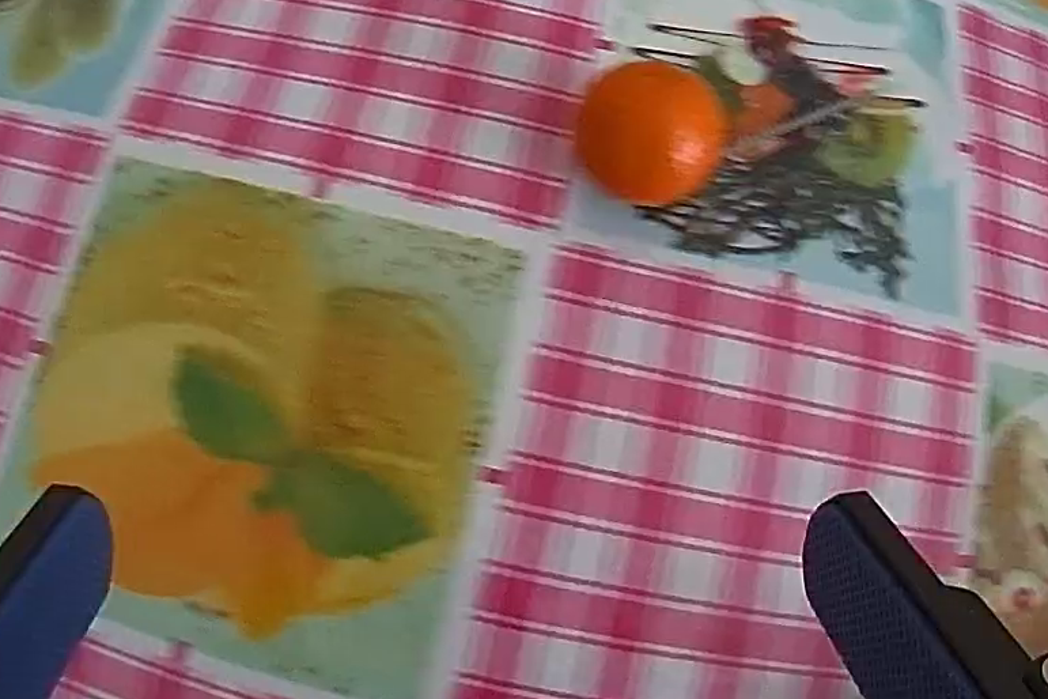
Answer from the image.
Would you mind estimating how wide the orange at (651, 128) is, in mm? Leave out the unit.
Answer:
36
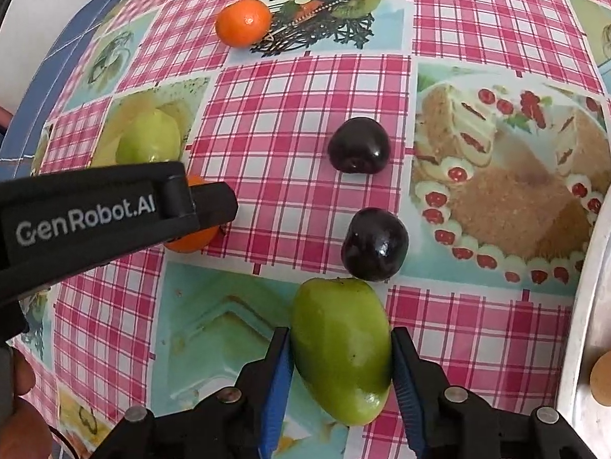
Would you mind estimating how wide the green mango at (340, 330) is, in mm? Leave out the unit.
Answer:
34
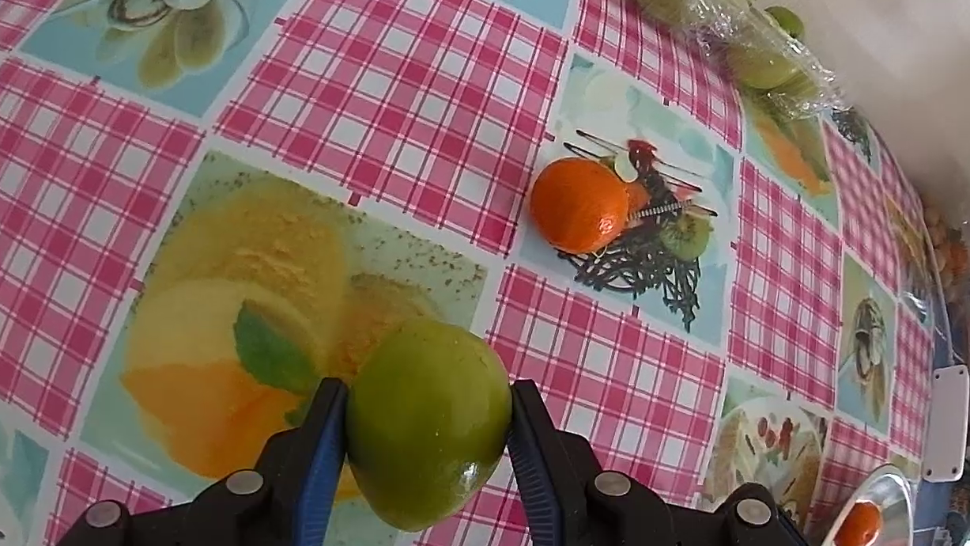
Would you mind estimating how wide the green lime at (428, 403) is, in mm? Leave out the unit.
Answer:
38
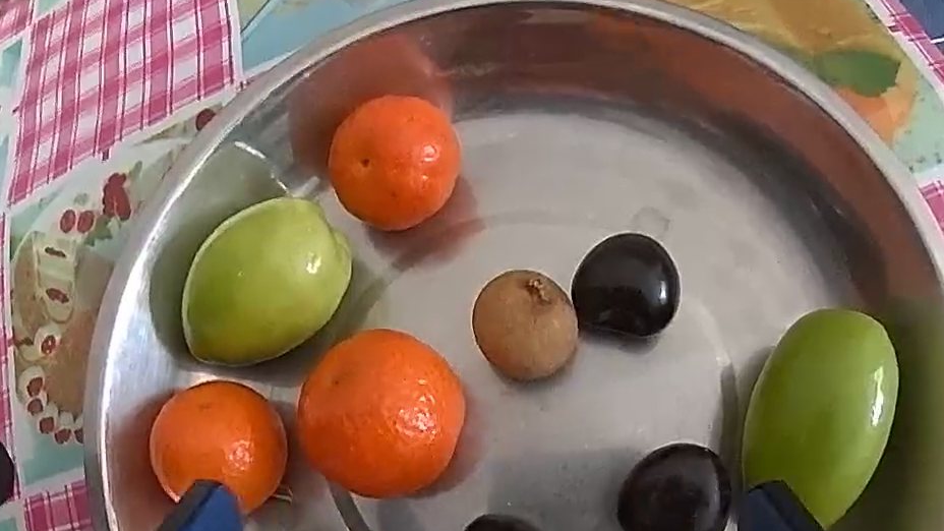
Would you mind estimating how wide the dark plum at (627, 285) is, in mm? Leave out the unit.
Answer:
27
